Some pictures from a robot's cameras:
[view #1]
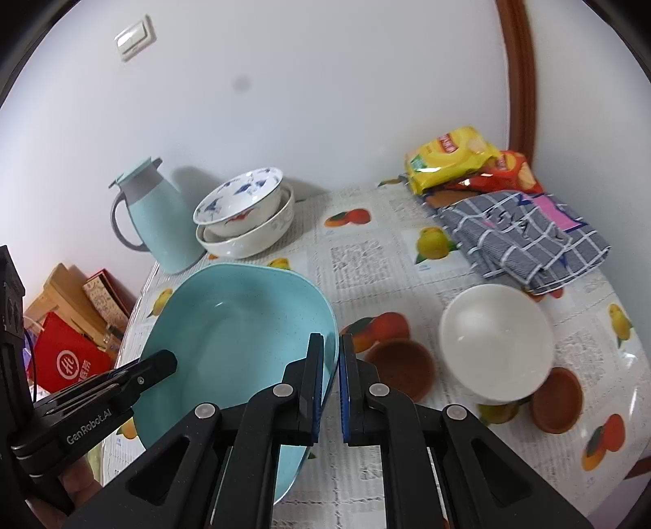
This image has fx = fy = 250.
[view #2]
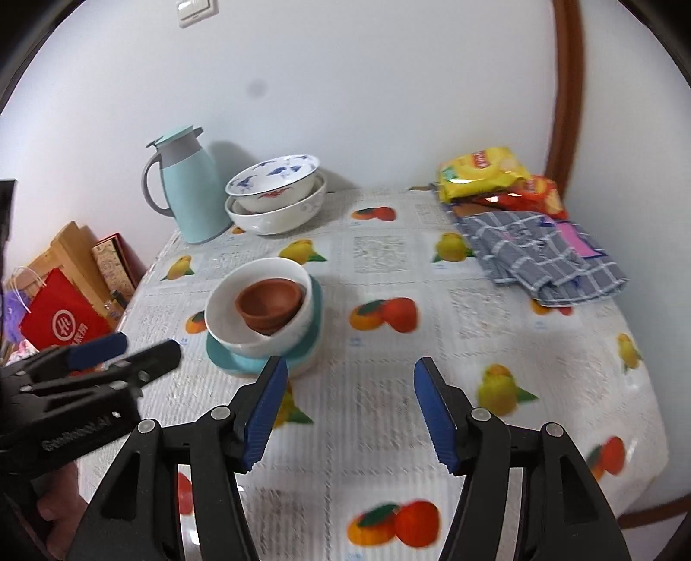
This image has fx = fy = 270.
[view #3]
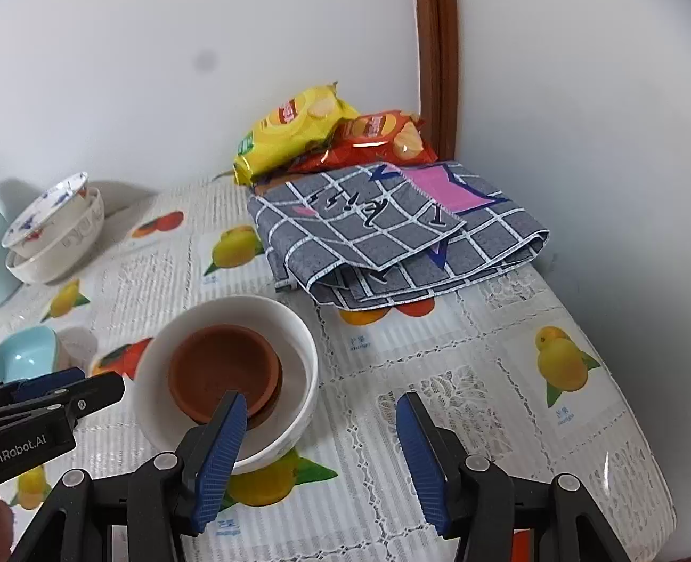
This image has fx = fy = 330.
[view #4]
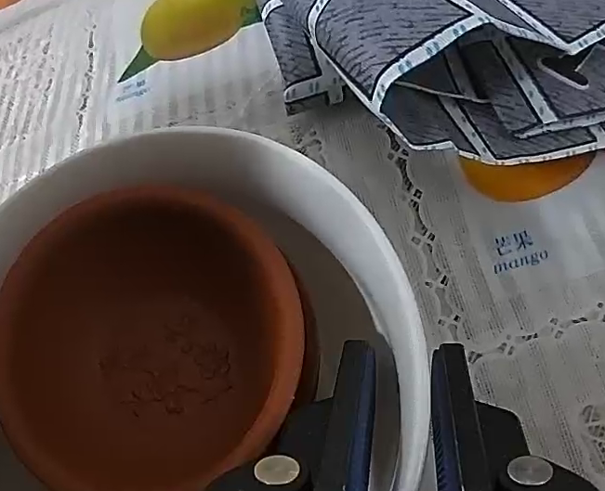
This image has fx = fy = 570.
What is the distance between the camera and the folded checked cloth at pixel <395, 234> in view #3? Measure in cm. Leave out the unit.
30.6
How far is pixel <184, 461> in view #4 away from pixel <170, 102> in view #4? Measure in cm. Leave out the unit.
14.9
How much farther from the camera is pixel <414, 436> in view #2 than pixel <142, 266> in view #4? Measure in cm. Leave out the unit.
9.0
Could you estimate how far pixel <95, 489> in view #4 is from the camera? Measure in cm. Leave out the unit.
11.0
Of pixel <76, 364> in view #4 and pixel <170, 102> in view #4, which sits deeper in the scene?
pixel <170, 102> in view #4
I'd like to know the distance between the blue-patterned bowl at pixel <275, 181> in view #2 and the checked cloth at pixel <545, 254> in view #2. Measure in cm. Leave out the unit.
53.1
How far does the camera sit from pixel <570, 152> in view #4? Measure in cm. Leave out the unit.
14.7
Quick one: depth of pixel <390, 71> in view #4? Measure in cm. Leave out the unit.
12.0
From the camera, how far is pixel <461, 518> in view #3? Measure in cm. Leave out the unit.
5.8
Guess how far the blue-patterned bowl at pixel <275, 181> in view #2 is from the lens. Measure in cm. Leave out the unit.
51.4
